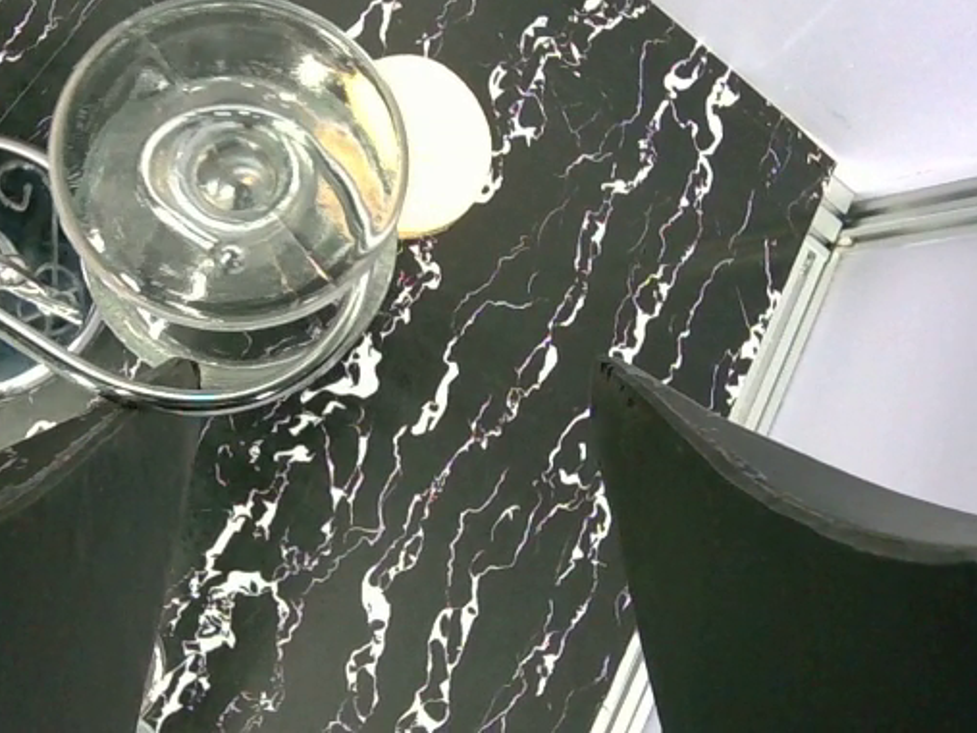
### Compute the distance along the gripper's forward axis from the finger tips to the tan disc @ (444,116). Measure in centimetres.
approx. 29.3 cm

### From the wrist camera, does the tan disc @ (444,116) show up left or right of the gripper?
right

